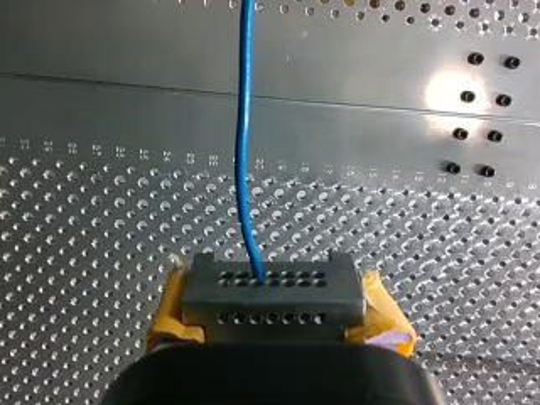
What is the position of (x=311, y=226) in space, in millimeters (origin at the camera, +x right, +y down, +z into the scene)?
(37, 22, 458)

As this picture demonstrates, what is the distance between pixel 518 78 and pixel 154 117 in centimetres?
30.2

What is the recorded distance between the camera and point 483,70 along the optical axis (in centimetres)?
42.2

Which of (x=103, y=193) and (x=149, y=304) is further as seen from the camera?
(x=149, y=304)

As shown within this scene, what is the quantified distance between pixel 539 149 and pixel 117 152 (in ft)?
1.184

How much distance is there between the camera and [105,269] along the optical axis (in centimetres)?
46.5

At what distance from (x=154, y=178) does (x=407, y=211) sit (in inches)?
8.88

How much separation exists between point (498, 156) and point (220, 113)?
0.241 m

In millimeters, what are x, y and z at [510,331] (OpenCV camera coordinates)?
(231, 124, 490)

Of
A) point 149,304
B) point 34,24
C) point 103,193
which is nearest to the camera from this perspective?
point 34,24

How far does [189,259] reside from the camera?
464mm

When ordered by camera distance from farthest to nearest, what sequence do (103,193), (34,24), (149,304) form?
(149,304)
(103,193)
(34,24)

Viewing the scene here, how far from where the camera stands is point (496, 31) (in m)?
0.413

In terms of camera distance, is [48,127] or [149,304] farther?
[149,304]

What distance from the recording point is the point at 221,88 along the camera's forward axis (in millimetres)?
422

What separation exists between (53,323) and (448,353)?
1.252 ft

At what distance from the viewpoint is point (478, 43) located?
416 mm

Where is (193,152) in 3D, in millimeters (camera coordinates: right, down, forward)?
(-66, -43, 436)

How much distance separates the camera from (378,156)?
17.32 inches

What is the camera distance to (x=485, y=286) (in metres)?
0.476

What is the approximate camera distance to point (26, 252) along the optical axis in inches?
18.07

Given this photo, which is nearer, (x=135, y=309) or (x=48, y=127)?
(x=48, y=127)

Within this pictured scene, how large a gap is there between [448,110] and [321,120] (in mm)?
106
